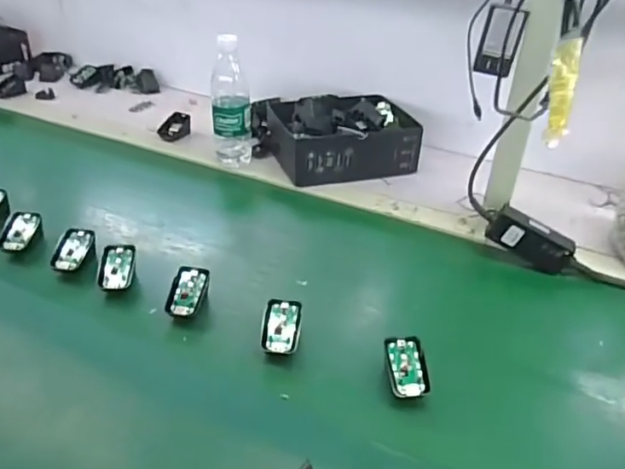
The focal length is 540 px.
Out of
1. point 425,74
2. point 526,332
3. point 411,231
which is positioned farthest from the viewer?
point 425,74

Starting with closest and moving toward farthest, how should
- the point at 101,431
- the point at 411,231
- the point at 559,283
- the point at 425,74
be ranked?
the point at 101,431, the point at 559,283, the point at 411,231, the point at 425,74

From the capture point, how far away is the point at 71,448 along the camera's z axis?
524mm

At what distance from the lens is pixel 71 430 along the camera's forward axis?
1.784 ft

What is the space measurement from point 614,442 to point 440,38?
0.864 metres

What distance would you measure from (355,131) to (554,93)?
63.8cm

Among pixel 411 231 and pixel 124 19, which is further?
pixel 124 19

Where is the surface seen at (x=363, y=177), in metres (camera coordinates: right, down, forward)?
(0.089, -0.099, 0.946)

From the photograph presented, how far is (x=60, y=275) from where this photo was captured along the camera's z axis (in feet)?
2.471

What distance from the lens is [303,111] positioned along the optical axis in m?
1.000

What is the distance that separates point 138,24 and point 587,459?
4.492 feet

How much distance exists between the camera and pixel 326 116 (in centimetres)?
101.7

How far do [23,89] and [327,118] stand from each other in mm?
769

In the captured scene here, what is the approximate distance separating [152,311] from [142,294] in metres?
0.037

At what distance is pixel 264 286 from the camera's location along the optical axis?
727 millimetres

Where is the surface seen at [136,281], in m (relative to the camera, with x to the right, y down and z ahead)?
(-0.235, 0.063, 0.728)

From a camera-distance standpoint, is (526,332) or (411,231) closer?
(526,332)

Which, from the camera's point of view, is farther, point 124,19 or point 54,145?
point 124,19

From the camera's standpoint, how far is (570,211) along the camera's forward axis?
3.034ft

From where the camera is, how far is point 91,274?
74.7cm

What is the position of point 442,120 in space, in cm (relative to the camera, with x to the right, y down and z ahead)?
(29.0, -25.5, 121.7)

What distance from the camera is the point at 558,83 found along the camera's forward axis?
1.165 feet

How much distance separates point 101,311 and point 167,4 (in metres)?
0.964
